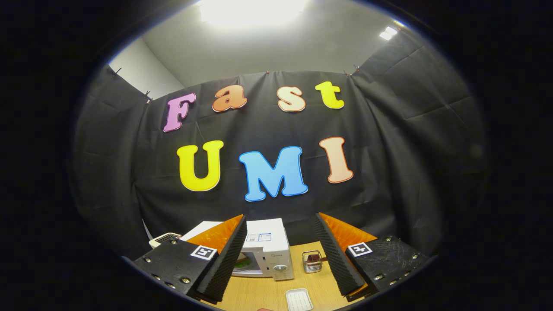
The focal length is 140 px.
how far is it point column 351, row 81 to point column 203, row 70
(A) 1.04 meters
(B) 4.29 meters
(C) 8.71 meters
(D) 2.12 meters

D

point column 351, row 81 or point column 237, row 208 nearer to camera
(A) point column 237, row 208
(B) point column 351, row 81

A

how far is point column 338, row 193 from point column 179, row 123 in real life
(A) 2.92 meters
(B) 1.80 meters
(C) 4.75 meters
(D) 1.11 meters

D

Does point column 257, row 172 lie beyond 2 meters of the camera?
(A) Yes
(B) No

B

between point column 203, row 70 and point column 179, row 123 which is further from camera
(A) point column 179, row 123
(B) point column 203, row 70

B

